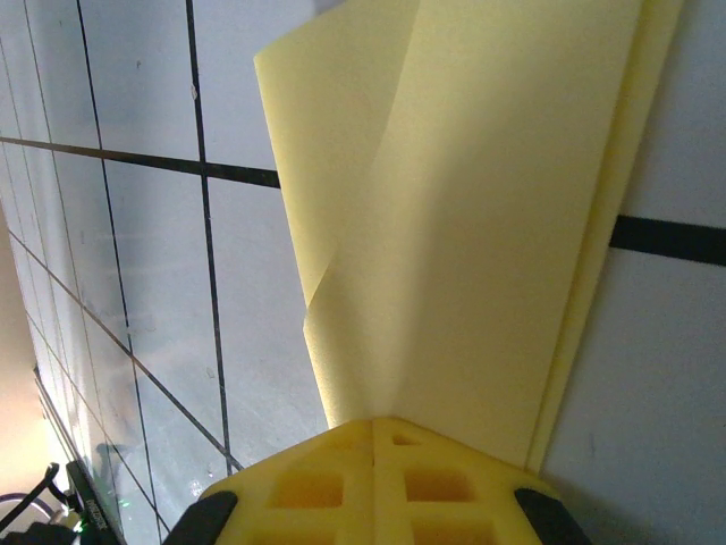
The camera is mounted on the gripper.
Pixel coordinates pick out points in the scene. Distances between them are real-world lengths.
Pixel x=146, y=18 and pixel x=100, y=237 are 12.6 cm apart.
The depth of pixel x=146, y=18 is 13.6 cm.
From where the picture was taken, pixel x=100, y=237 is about 22.6 cm away.
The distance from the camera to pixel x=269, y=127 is 10.0 cm.
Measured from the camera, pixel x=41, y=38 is 23.1 cm away.
